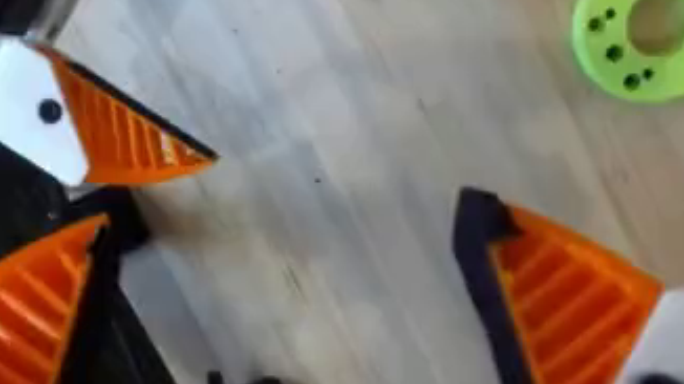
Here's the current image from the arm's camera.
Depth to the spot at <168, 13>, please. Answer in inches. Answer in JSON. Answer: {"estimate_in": 19.3}
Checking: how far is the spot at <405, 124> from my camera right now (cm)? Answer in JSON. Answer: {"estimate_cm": 49.1}
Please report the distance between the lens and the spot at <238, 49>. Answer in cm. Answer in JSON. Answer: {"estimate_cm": 49.0}
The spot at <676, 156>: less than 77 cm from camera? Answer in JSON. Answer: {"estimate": true}
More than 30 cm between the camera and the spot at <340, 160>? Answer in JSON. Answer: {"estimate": true}
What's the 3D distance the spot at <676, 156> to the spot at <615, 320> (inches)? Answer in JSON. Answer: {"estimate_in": 14.6}
